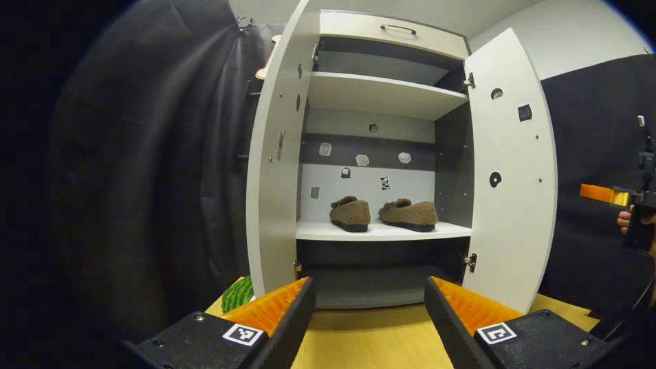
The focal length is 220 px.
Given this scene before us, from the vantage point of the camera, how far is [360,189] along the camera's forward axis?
2.606 feet

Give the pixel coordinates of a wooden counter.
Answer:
(355, 352)

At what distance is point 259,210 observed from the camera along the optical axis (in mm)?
230

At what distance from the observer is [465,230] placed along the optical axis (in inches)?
19.45

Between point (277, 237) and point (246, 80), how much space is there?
82.7 cm

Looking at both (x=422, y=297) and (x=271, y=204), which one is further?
(x=422, y=297)

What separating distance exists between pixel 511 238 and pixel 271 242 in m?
0.468

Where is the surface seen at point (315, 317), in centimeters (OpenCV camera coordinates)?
(-5.8, 44.2, 54.1)

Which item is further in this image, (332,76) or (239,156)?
(239,156)

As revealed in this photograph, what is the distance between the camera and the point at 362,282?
0.563 metres

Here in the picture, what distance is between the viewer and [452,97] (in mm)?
547

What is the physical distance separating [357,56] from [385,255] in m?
0.819

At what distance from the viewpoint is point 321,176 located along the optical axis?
2.594 ft

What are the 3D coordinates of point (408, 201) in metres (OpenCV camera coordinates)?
(0.231, 0.057, 0.598)

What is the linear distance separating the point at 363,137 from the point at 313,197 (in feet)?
1.019

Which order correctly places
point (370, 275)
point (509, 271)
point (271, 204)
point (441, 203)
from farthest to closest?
1. point (441, 203)
2. point (370, 275)
3. point (509, 271)
4. point (271, 204)

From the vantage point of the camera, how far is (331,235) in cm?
48.4

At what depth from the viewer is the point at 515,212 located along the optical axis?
0.334 m

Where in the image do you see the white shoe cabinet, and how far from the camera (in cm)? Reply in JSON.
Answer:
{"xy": [383, 95], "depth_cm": 62.1}
